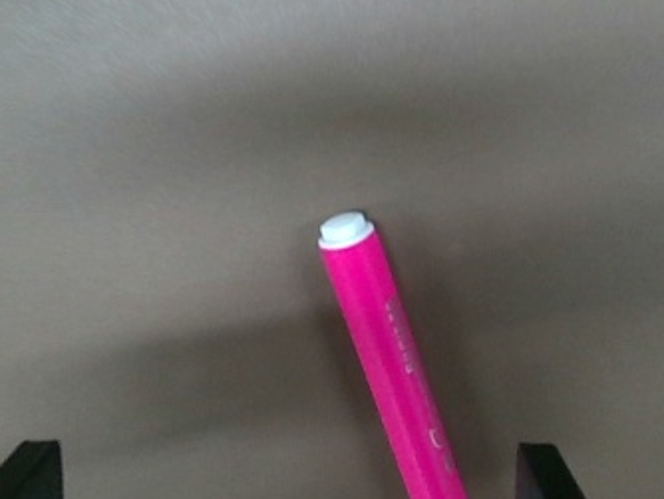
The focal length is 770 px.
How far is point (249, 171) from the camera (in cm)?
20.8
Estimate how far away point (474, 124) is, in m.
0.21
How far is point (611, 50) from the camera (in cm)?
20.4
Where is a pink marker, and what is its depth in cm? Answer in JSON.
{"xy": [398, 410], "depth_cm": 21.6}
